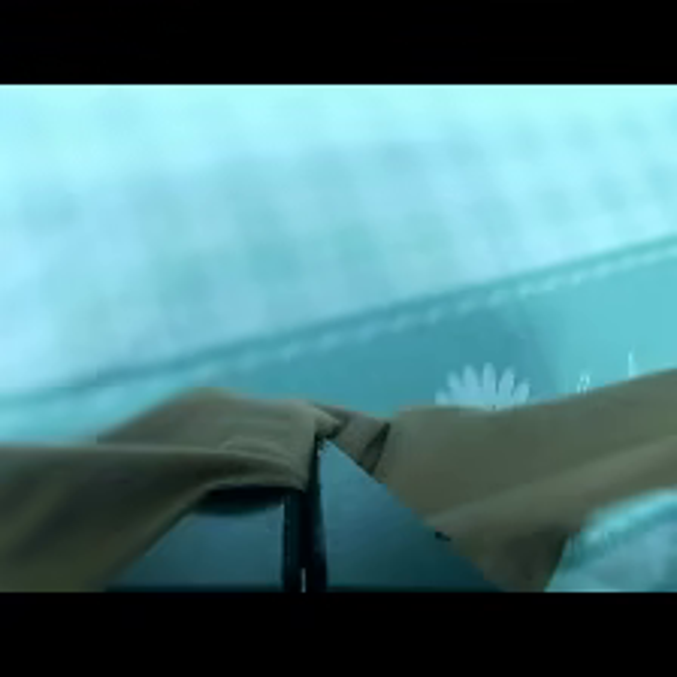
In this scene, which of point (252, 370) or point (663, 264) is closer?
point (252, 370)

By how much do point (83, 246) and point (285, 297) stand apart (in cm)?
15.9

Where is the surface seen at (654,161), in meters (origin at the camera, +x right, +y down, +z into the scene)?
(0.368, -0.205, 0.790)

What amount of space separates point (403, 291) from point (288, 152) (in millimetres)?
159

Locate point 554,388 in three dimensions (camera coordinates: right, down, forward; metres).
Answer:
(0.212, 0.034, 0.644)

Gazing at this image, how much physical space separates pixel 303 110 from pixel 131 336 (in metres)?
0.275

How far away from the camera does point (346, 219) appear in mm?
634

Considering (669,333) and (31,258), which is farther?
(669,333)

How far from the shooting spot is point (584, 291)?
0.695 metres

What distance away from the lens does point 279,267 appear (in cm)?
59.4

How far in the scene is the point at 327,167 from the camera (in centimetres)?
64.8

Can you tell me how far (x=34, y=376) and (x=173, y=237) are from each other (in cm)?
15.3

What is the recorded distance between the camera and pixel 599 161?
763 millimetres

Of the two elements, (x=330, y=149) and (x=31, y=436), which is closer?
(x=31, y=436)

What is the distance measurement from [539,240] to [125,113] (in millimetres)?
396

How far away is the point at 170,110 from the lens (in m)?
0.614

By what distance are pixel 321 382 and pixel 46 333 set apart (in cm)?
20.5

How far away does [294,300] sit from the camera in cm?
58.7

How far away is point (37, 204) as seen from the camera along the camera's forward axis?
1.781 ft

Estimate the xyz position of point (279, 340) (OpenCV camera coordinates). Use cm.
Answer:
(-2.8, -0.8, 56.9)

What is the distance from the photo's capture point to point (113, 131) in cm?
58.8
